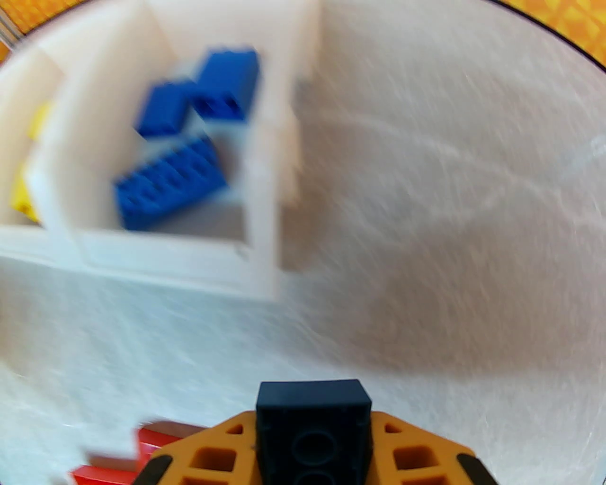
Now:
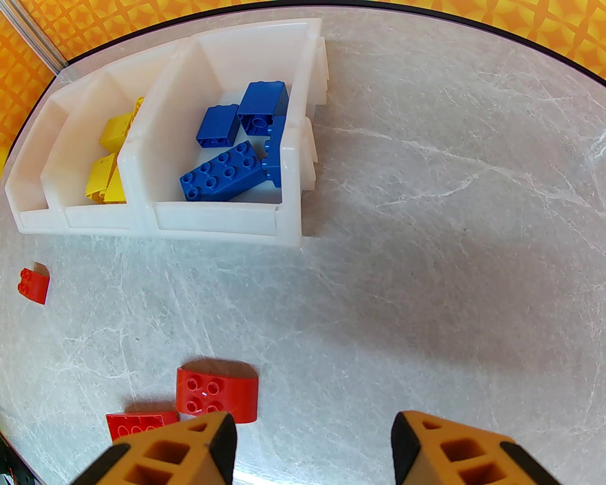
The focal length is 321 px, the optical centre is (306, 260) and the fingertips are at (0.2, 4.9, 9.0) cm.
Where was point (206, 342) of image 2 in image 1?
[161, 401]
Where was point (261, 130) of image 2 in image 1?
[223, 115]
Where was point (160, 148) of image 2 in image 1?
[84, 152]
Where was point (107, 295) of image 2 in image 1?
[47, 331]
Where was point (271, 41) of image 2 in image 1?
out of view
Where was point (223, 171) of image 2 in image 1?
[169, 179]
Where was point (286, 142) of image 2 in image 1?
[260, 155]
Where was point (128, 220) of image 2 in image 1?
[50, 250]
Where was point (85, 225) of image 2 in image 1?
[6, 248]
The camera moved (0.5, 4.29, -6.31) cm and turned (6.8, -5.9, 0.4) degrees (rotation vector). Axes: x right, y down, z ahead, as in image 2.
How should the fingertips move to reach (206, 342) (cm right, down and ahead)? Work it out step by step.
In image 1: (161, 401)
Lens distortion: too large to triangulate
Depth by eye ≈ 22.1 cm
Right of the camera ≈ -7.4 cm
Down from the camera ≈ 6.0 cm
From the fingertips = (right, down, depth) - fingertips = (-7.4, 6.0, 22.1) - (0.2, 4.9, 9.0) = (-7.6, 1.1, 13.1) cm
Is that point where the fingertips would close? no
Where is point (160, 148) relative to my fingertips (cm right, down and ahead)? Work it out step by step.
In image 1: (84, 152)
Lens distortion: small
Corrected for the turn = (84, 152) rotated by (-6.8, 5.9, -0.4) degrees = (135, 199)
Disparity in y = 199 - 148 = 51 px
Pixels from centre = 199 - 260 = -61 px
Depth = (focal length · move down - pixels from centre · move ahead) / disparity = (321 · 4.29 - (-61) · (-6.31)) / 51 = (1377.09 - 384.91) / 51 = 992.18 / 51 = 19.5 cm
Right of the camera ≈ -10.3 cm
Down from the camera ≈ -7.9 cm
From the fingertips = (right, down, depth) - fingertips = (-10.3, -7.9, 19.5) - (0.2, 4.9, 9.0) = (-10.5, -12.8, 10.5) cm
Is that point where the fingertips would close? no
